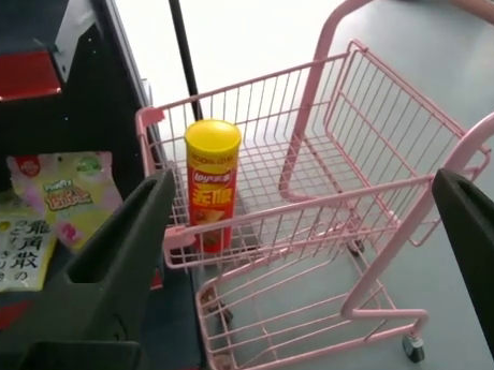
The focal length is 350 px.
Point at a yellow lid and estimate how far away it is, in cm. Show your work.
Location: (213, 135)
Edges: (185, 137), (241, 137)
Size in the image = 241 - 185 = 56 px
Physical size: about 6.7 cm
Distance from the camera = focal length * physical size / size in the image = 350 * 6.7 / 56 = 41.9 cm
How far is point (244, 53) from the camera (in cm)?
243.0
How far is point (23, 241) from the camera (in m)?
0.661
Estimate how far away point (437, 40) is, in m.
2.592
